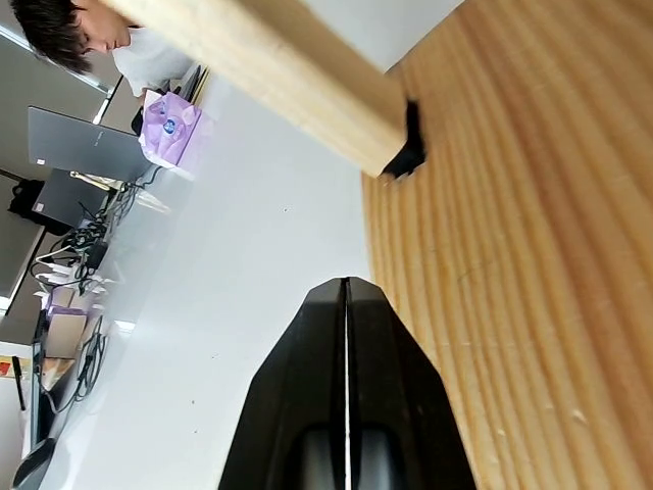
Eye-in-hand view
[request] distance from camera to the spot at (x=199, y=405)?
[reply] 20.5 cm.
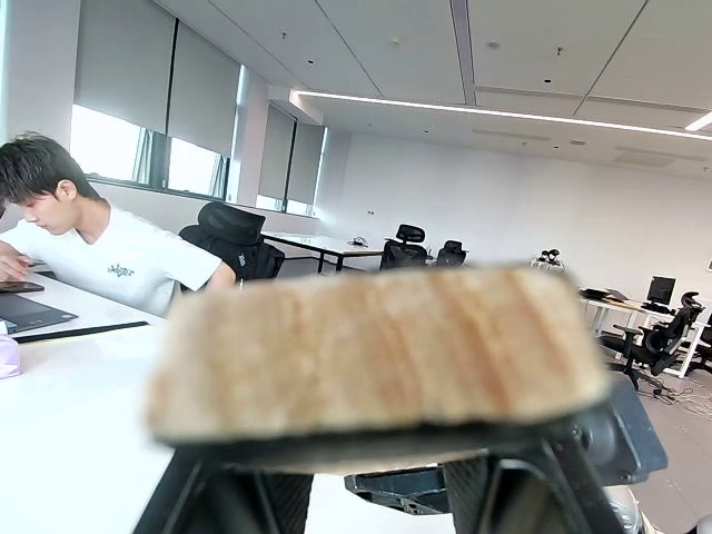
[request] distance from camera to the spot at (x=594, y=463)?
[reply] 13.0 cm.
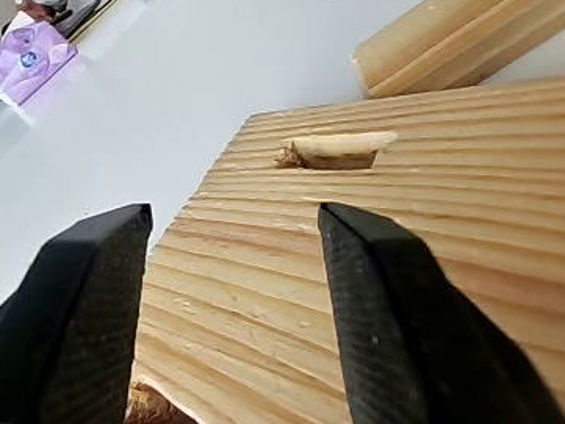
[request] distance from camera to the spot at (x=284, y=384)?
[reply] 10.0 cm.
